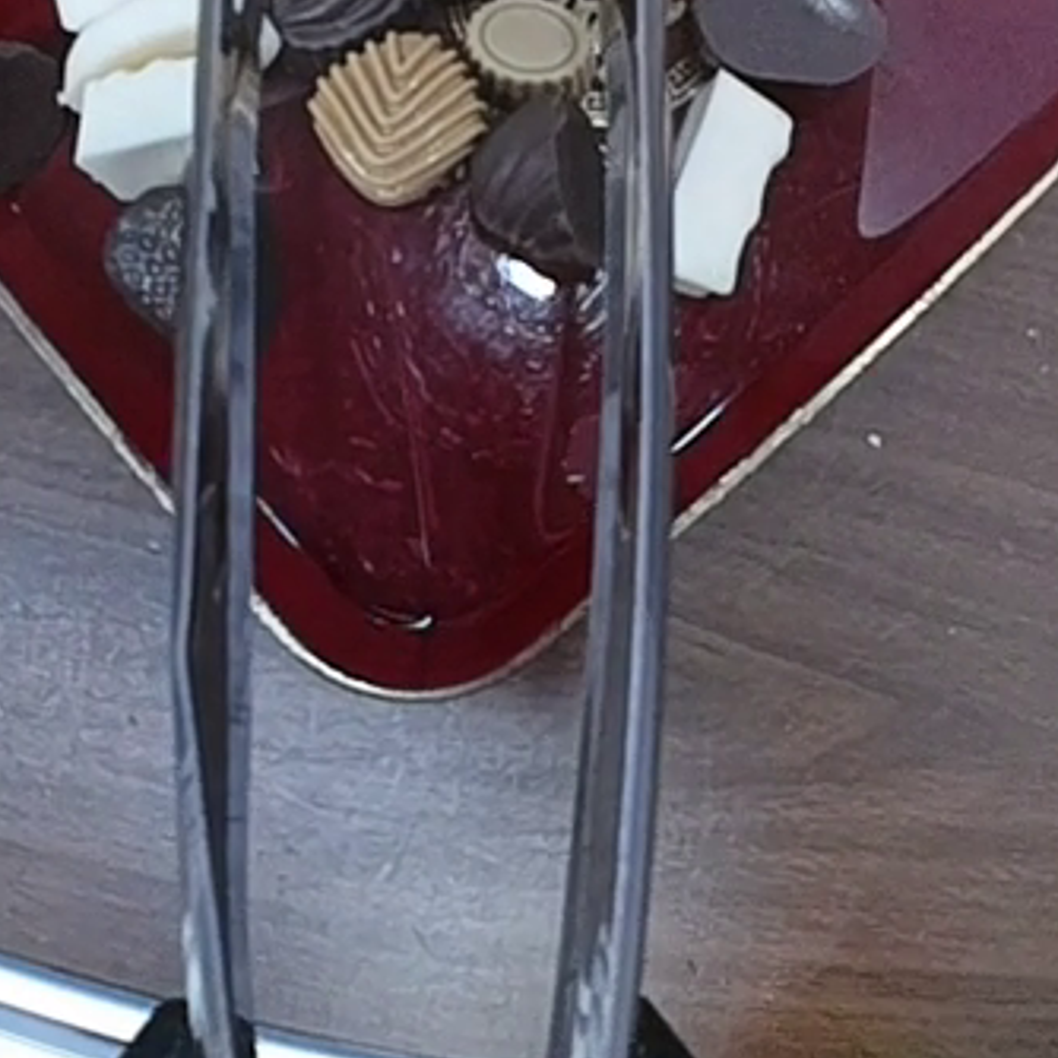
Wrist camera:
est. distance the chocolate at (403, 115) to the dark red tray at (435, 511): 0.070 metres.
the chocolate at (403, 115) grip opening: 0.029 metres.
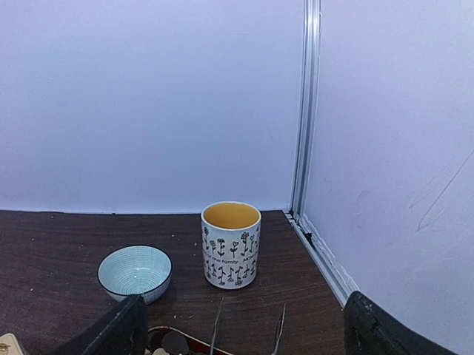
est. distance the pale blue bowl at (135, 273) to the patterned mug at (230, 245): 0.170 metres.
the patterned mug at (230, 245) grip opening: 0.082 metres.
